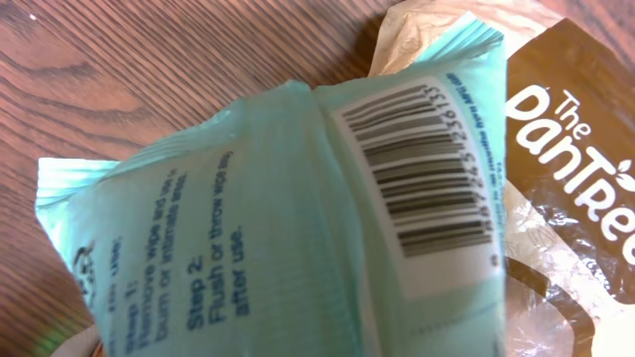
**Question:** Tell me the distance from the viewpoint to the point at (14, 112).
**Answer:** 15.1 cm

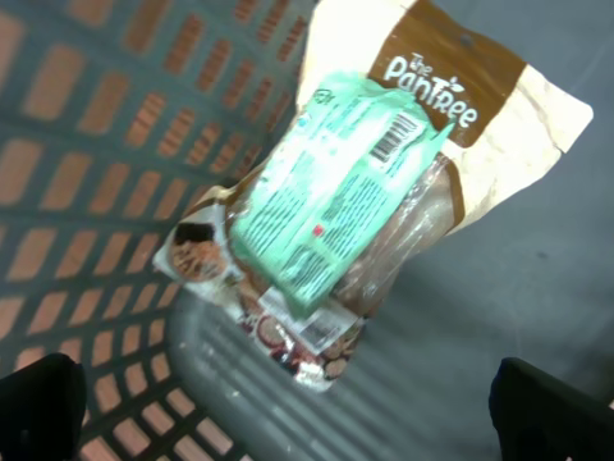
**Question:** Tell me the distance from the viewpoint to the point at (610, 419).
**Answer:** 6.9 cm

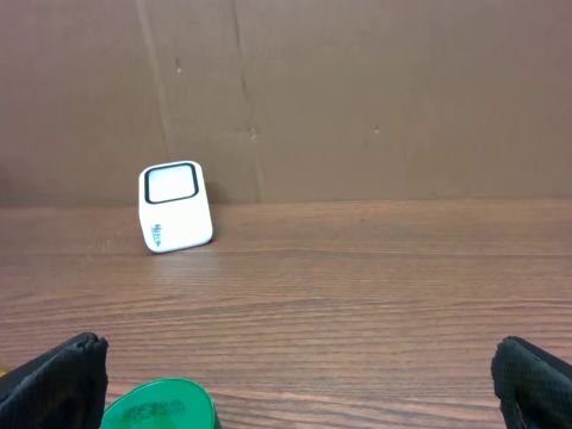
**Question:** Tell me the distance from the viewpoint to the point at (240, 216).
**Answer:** 61.9 cm

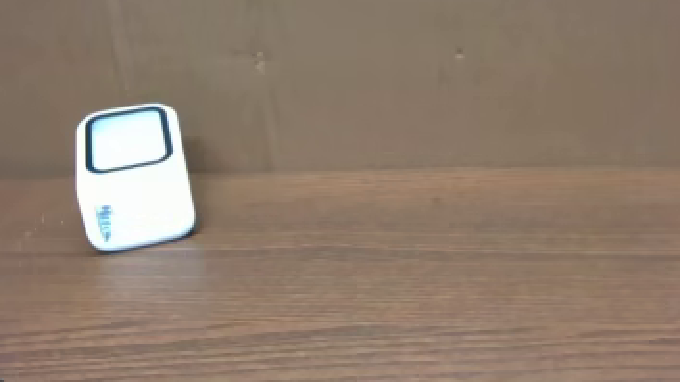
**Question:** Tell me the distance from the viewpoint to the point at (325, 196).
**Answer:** 59.4 cm

